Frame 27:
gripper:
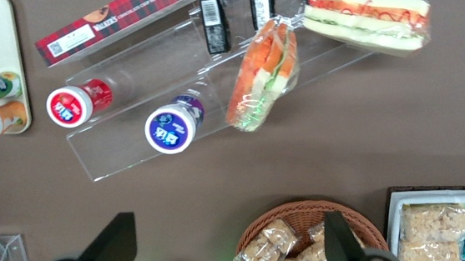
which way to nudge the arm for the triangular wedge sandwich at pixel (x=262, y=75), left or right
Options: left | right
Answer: right
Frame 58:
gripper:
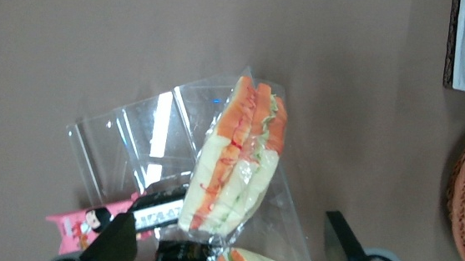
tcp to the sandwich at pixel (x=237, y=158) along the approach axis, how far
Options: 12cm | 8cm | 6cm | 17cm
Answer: 6cm
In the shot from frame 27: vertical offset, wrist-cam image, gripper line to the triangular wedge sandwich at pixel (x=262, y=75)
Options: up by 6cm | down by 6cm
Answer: up by 6cm
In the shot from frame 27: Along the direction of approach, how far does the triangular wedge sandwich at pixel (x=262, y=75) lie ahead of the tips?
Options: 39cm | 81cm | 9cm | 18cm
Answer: 18cm
